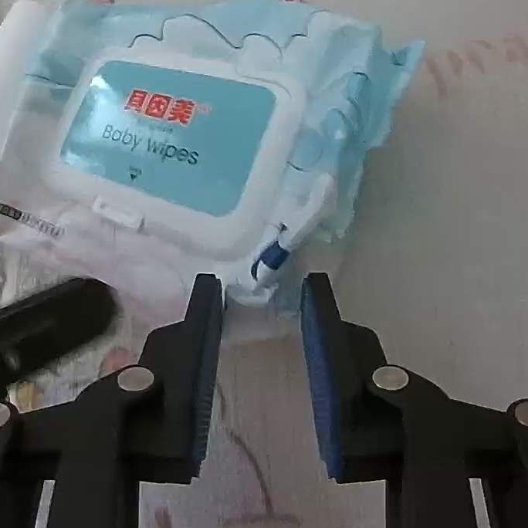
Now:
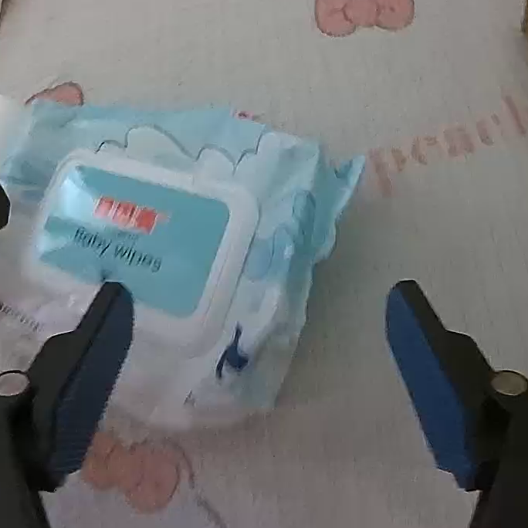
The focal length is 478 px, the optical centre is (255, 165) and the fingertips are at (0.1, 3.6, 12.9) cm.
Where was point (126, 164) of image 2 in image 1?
[163, 56]
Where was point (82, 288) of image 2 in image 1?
[109, 188]
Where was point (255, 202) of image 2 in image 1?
[304, 88]
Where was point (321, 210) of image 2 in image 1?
[376, 95]
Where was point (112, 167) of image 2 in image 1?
[147, 59]
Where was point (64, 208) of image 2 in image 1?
[93, 106]
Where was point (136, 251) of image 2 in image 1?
[170, 145]
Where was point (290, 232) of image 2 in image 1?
[343, 115]
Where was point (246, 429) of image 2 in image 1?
[284, 345]
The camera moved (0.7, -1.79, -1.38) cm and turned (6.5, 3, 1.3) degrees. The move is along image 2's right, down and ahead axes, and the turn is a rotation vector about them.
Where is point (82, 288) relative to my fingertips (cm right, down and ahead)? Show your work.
Same point in image 1: (109, 188)
Lens distortion: too large to triangulate
Depth by eye ≈ 15.5 cm
Right of the camera ≈ -6.0 cm
Down from the camera ≈ 4.3 cm
From the fingertips = (right, down, depth) - fingertips = (-6.0, 4.3, 15.5) - (0.1, 3.6, 12.9) = (-6.1, 0.7, 2.6) cm
Between the fingers? no
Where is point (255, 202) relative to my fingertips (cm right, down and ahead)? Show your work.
Same point in image 1: (304, 88)
Lens distortion: small
Corrected for the turn = (304, 88) rotated by (-6.5, -3, -1.3) degrees = (277, 142)
Shift in y = 142 - 202 = -60 px
Pixels from centre = 142 - 165 = -23 px
Depth = (focal length × move down - pixels from centre × move ahead) / shift = (478 × (-1.79) - (-23) × (-1.38)) / (-60) = (-855.62 - 31.74) / (-60) = -887.36 / (-60) = 14.8 cm
Right of the camera = (x - centre x) × depth / focal length = (255 - 255) × 14.8 / 478 = 0.0 cm
Down from the camera = (y - centre y) × depth / focal length = (202 - 165) × 14.8 / 478 = 1.1 cm
From the fingertips = (right, down, depth) - fingertips = (0.0, 1.1, 14.8) - (0.1, 3.6, 12.9) = (-0.1, -2.5, 1.9) cm
Between the fingers? no
